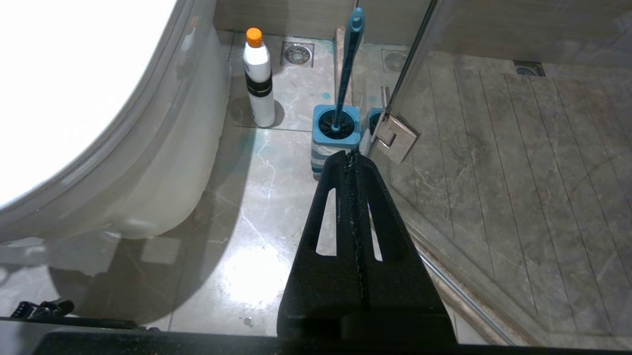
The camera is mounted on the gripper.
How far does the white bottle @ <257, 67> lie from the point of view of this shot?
62.3 centimeters
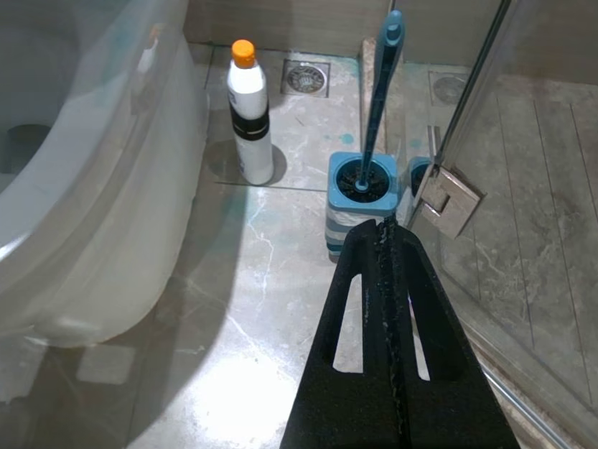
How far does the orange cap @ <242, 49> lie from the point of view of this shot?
59.8 centimeters
